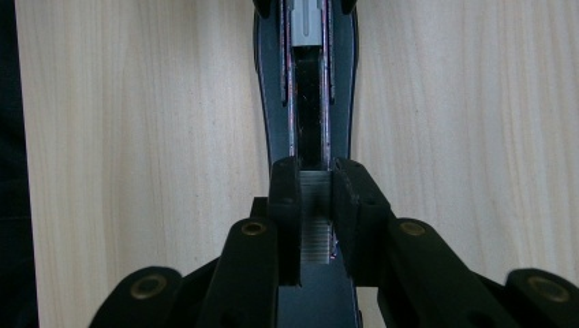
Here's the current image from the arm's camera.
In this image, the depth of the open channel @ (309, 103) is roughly 4.8 inches.
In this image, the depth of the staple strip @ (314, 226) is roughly 4.1 inches.
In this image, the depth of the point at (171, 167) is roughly 6.5 inches.
